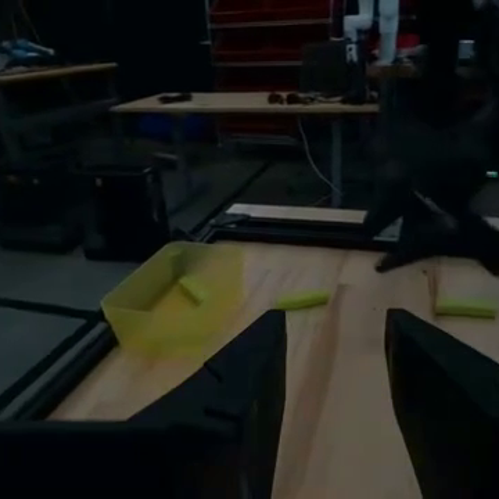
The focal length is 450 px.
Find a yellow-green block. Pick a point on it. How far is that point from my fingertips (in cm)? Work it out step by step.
Where the fingertips would meet: at (336, 331), depth ≈ 11.0 cm
Yellow-green block: at (478, 309), depth ≈ 58.9 cm
Forward = object depth - fingertip depth = 58.9 - 11.0 = 47.9 cm
Right of the fingertips ≈ 23.2 cm
Down from the fingertips ≈ 5.5 cm
Straight-line distance = √(forward² + right² + down²) = √(47.9² + 23.2² + 5.5²) = 53.5 cm
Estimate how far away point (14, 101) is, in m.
3.07
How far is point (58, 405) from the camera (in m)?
0.48
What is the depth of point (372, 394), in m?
0.47
